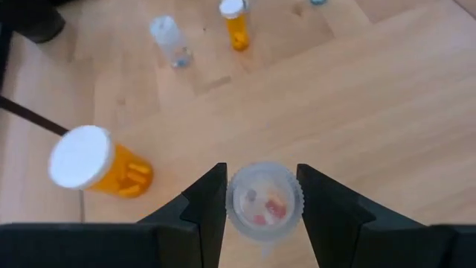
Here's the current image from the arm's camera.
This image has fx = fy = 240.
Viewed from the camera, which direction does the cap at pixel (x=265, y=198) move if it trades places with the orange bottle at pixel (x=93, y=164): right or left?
left
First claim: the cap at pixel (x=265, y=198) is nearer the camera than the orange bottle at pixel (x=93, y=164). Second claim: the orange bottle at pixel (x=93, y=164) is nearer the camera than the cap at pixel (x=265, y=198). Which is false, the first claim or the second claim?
the second claim
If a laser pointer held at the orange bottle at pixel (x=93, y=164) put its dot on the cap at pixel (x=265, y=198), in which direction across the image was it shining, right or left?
right
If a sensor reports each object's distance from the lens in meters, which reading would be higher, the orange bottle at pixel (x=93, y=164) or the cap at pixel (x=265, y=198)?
the orange bottle
